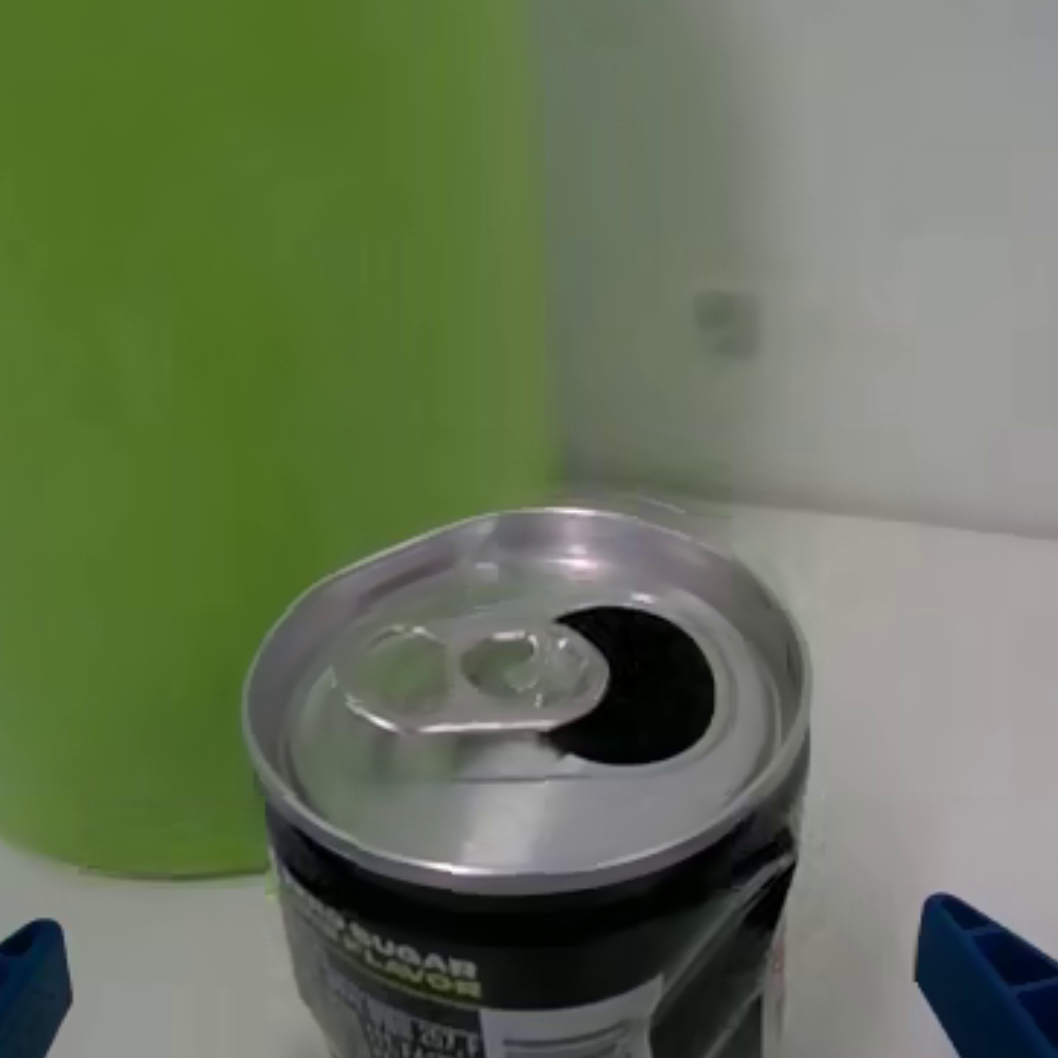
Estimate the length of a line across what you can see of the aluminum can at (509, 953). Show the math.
True span: about 4.8 cm
Opposite edges: (290, 953), (779, 953)
Span in pixels = 779 - 290 = 489 px
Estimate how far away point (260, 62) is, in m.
0.15
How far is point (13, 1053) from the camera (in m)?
0.12
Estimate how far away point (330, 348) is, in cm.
17.3
